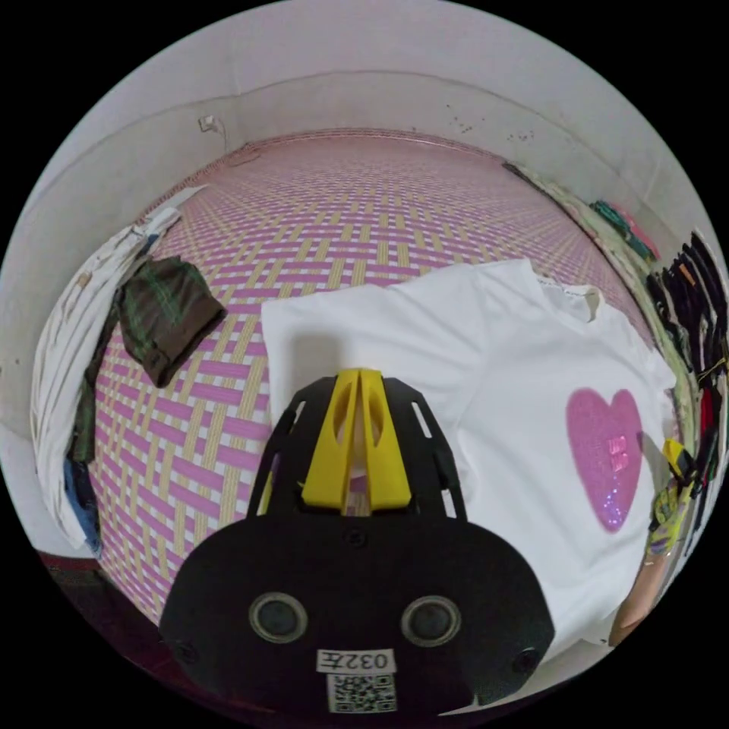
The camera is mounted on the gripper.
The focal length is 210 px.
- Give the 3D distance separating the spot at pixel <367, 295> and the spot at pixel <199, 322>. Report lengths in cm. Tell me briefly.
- approx 16.7 cm
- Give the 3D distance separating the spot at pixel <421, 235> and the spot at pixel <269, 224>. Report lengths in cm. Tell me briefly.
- approx 23.3 cm
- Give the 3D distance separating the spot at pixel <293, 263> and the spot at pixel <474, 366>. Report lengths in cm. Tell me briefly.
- approx 21.7 cm
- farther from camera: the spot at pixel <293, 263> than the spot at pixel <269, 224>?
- no
